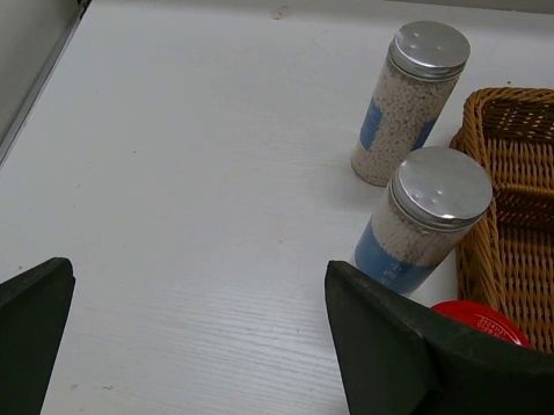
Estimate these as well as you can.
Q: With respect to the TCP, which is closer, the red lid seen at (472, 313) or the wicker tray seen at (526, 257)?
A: Nearer: the red lid
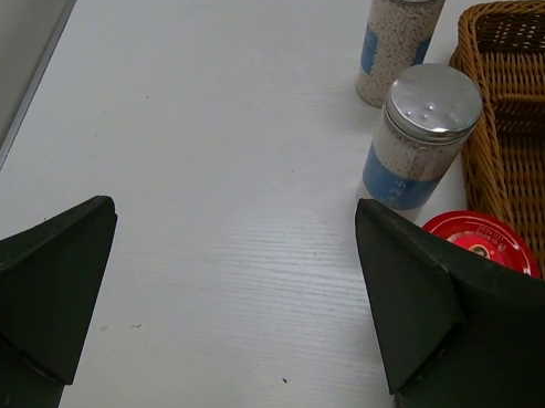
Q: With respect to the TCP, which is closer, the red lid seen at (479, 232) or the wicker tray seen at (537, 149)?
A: Nearer: the red lid
